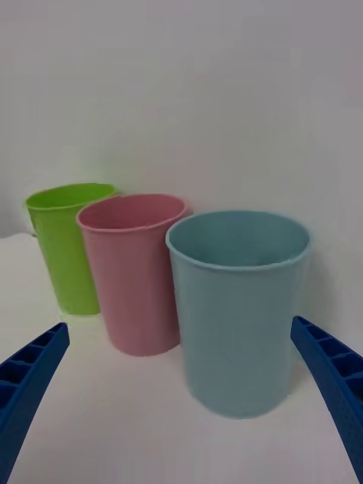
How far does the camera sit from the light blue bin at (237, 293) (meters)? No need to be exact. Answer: Approximately 0.29 m.
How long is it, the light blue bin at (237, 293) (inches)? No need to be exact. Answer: I'd put the light blue bin at (237, 293) at 10 in.
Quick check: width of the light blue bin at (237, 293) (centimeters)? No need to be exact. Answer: Probably around 13 cm.
